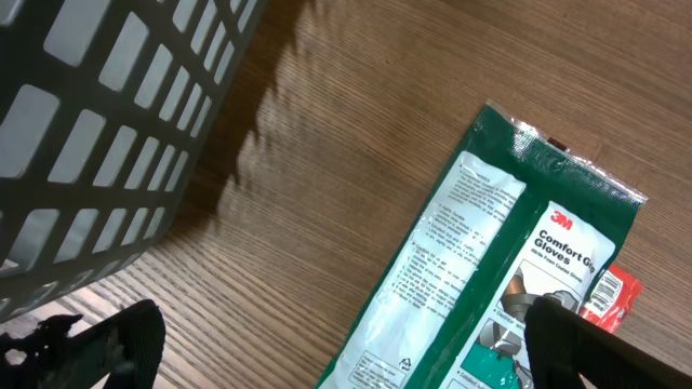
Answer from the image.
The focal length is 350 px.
Along the camera's viewing axis, the surface at [628, 164] is 26.6 cm out.
The z-distance from the camera to the surface at [584, 149] is 26.6 cm.
The distance from the camera to the surface at [328, 96] is 26.8 cm.
From where the picture was taken, the surface at [317, 58] is about 27.0 cm away.
The range from the camera to the surface at [178, 249] is 26.0 cm.
The estimated distance from the surface at [317, 58] to the surface at [328, 96] is 3.1 cm.
